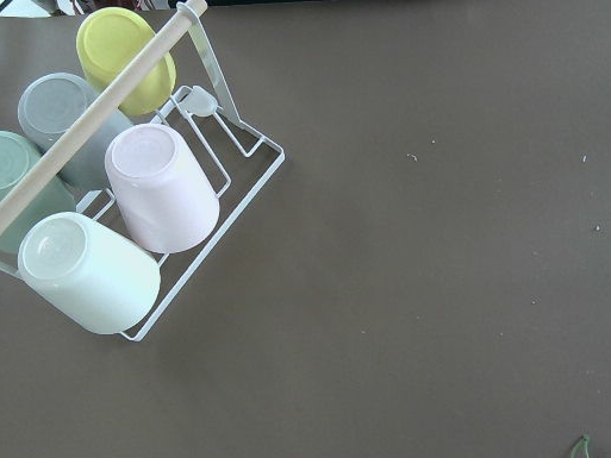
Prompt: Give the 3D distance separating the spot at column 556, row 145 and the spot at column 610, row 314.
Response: Around 16.9 cm.

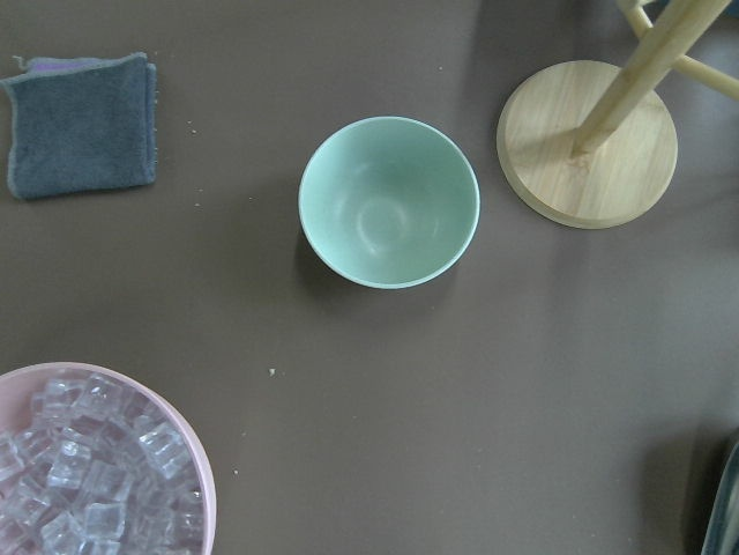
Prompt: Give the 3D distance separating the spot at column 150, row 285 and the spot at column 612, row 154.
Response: Around 40.1 cm.

